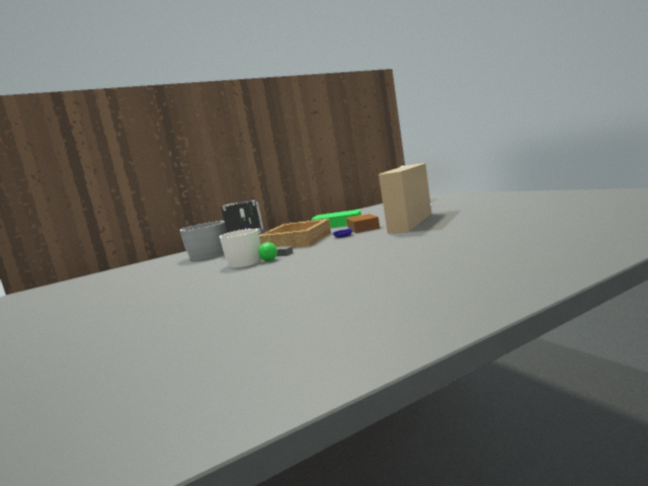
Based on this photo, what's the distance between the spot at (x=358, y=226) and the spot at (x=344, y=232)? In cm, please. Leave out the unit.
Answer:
5
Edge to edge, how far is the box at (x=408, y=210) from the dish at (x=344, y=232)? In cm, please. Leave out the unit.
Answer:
10
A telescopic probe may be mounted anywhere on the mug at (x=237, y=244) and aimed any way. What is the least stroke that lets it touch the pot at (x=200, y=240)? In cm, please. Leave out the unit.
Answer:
11
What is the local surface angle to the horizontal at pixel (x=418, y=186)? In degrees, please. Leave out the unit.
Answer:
90
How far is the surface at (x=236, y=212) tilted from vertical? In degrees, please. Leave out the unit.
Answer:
0
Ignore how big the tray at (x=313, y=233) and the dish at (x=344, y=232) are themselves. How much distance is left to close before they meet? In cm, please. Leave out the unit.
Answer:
3
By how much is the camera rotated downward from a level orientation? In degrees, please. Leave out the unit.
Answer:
11
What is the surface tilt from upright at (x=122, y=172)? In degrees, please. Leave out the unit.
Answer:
0
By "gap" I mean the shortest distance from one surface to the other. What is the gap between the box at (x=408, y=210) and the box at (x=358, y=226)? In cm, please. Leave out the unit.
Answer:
5
